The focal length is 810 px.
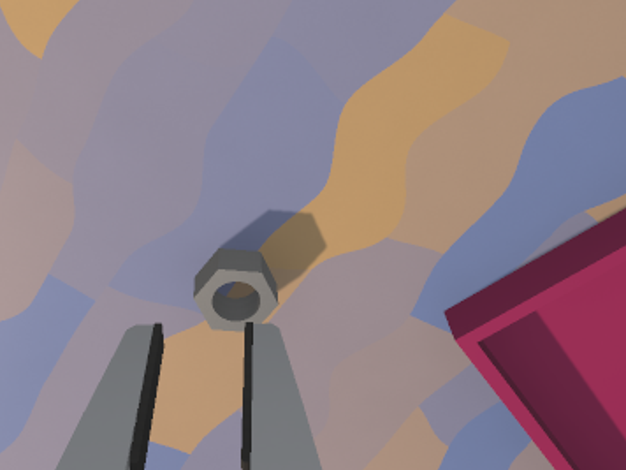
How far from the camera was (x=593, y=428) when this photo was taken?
0.255 meters

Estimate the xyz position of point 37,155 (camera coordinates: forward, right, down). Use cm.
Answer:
(19.4, -6.8, -1.9)

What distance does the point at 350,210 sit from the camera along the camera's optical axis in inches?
8.28

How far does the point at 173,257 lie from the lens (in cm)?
21.3

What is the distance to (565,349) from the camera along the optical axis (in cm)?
23.8

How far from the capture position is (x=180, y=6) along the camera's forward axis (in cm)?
17.8

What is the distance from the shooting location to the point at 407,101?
0.196m

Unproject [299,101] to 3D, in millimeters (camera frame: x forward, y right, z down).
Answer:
(193, -3, -32)

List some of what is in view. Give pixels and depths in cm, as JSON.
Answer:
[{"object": "nut", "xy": [234, 307], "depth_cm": 21.8}]

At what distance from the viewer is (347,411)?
0.247 metres

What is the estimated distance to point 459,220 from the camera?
0.706 feet
